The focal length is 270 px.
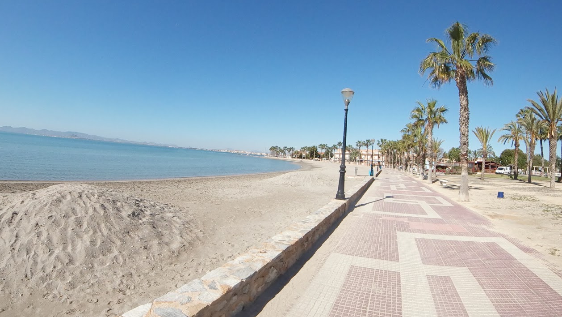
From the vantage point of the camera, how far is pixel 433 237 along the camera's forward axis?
6.85 m

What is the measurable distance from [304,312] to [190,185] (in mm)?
18140

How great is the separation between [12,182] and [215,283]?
2064 centimetres

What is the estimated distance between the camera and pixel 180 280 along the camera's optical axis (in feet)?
17.2

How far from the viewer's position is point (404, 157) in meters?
58.3

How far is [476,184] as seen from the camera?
976 inches

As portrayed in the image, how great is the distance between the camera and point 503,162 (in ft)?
242

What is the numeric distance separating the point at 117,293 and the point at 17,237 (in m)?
2.56

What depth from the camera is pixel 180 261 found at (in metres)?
6.13

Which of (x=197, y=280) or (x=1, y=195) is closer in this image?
(x=197, y=280)

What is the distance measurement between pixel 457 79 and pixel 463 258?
13.4 m

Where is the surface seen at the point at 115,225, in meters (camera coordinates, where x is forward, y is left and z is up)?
(6.71, 3.96, -1.60)

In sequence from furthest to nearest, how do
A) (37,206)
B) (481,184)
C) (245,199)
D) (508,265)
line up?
1. (481,184)
2. (245,199)
3. (37,206)
4. (508,265)

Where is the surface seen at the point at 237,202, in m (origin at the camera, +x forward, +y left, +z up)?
(13.07, 2.04, -2.09)

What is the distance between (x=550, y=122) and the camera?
2242 cm

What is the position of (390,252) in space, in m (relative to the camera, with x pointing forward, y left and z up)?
(5.69, -2.30, -1.96)

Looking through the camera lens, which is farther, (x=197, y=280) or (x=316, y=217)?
(x=316, y=217)

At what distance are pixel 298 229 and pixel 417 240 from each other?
3.18 m

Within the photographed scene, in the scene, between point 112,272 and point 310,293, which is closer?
point 310,293

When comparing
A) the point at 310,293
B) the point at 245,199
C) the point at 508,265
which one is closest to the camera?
the point at 310,293

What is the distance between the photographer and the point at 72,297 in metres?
4.61

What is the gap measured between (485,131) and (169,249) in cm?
4461

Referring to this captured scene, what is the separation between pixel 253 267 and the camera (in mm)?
3661
